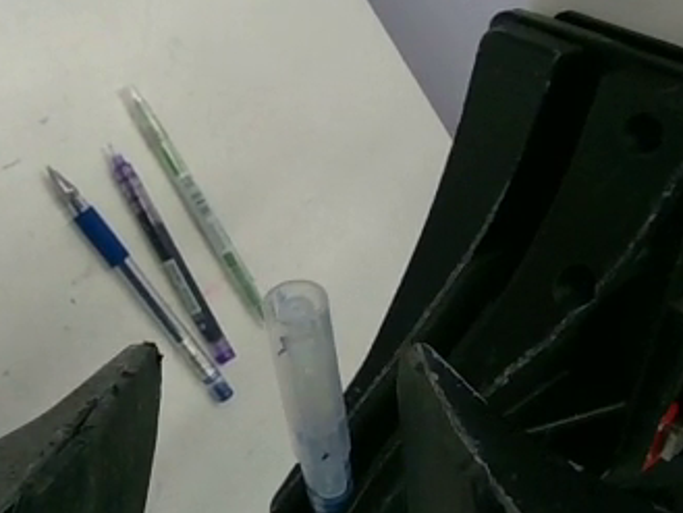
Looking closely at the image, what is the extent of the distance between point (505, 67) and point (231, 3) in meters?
0.389

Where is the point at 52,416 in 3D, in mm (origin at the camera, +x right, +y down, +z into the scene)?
(-37, 20, 104)

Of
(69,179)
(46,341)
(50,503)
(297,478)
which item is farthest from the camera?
(69,179)

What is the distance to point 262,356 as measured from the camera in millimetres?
433

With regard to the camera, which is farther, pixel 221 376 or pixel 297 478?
pixel 221 376

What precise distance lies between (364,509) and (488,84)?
0.305 ft

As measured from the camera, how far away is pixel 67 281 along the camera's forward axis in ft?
1.173

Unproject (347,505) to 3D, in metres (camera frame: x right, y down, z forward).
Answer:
(0.001, 0.050, 0.165)

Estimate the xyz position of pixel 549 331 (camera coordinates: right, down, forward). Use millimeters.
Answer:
(41, 15, 162)

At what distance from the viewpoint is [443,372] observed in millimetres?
123

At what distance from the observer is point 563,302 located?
6.38 inches

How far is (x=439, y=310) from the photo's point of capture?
0.572 ft

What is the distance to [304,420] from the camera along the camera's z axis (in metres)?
0.150

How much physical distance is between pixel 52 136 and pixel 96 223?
49mm

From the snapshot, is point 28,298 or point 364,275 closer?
point 28,298

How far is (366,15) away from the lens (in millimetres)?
659

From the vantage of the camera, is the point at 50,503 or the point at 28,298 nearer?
the point at 50,503

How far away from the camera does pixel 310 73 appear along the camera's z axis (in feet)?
1.856

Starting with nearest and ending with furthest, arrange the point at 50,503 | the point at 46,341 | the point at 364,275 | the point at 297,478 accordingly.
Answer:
the point at 50,503, the point at 297,478, the point at 46,341, the point at 364,275

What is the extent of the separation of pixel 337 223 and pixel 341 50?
0.516 feet

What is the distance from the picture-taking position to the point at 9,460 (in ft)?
0.294

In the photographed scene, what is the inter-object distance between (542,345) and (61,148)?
28.7 centimetres
